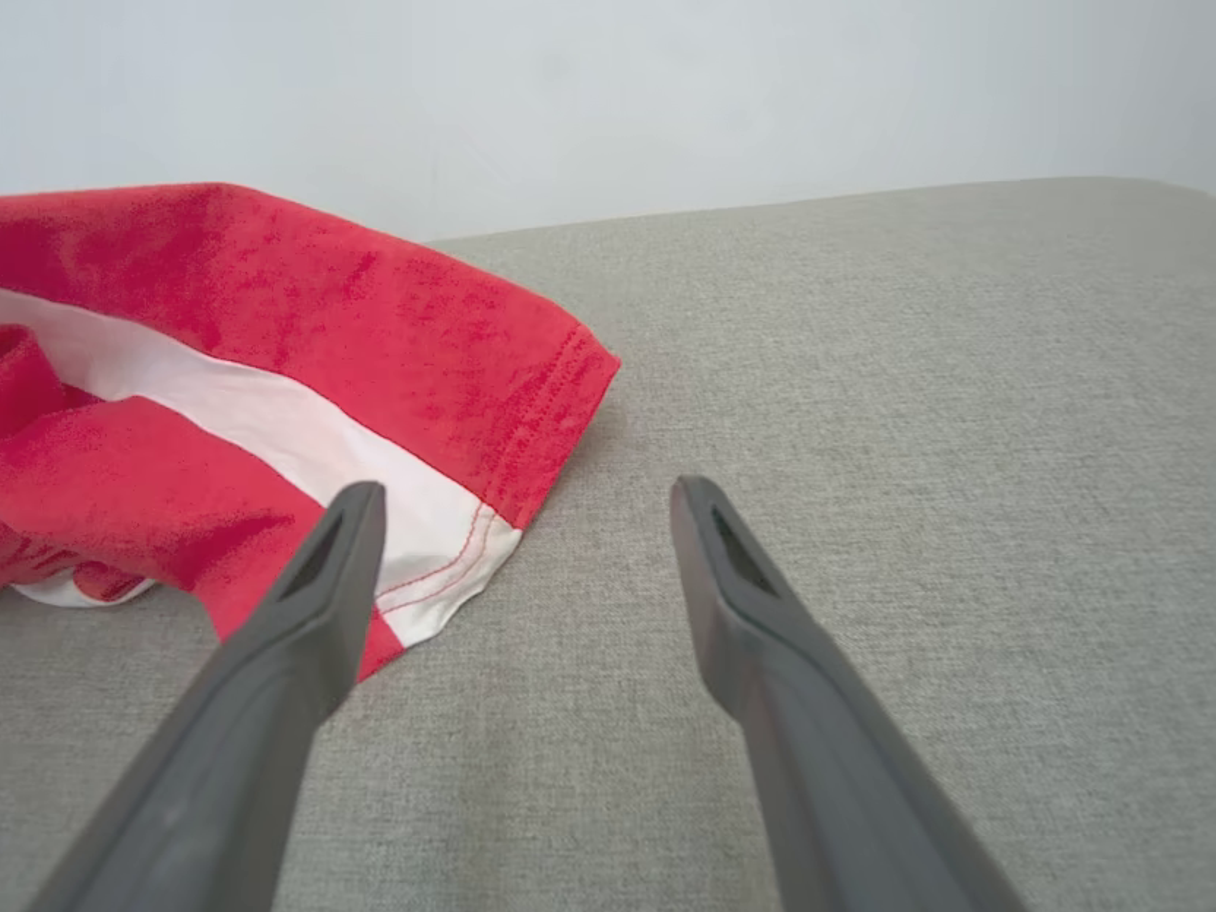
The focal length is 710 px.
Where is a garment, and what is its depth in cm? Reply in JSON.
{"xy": [56, 392], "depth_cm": 20.8}
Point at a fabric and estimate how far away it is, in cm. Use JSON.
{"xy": [1082, 428], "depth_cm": 21.8}
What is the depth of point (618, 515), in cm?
21.4
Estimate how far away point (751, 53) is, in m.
0.531
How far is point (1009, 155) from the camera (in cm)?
56.3
